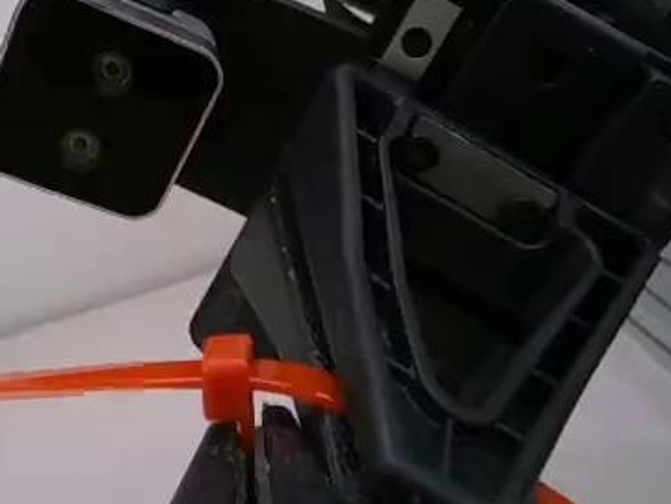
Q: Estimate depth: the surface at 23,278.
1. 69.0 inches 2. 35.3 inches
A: 2. 35.3 inches
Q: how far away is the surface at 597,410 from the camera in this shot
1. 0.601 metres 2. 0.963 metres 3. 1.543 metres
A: 1. 0.601 metres
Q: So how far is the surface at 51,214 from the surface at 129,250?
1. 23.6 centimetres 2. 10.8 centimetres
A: 2. 10.8 centimetres
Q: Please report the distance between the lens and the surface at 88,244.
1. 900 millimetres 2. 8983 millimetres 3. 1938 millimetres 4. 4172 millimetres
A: 1. 900 millimetres
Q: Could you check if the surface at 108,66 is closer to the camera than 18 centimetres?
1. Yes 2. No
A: 1. Yes
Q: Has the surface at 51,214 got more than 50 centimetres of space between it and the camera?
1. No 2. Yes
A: 2. Yes
